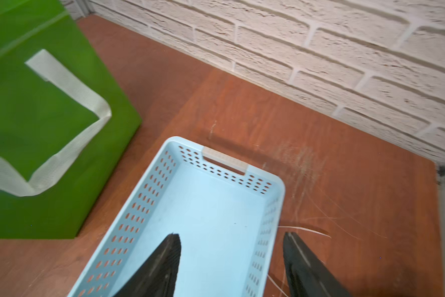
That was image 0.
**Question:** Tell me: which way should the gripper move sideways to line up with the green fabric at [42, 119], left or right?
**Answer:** left

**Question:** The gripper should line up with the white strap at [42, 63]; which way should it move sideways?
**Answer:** left

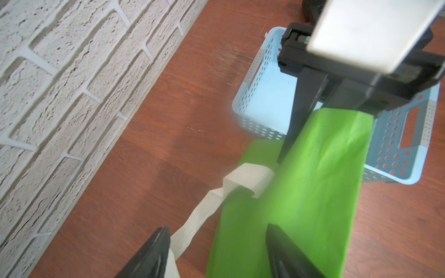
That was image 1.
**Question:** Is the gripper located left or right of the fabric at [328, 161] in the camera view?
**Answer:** left

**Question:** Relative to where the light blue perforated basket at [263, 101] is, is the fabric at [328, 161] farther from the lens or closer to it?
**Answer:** closer

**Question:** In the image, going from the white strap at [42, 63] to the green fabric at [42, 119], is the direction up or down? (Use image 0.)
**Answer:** down

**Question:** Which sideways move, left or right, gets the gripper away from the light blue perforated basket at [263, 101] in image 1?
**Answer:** left

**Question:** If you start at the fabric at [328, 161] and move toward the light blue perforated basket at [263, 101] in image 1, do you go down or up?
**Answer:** up

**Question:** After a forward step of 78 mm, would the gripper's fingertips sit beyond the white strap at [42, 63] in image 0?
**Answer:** No.

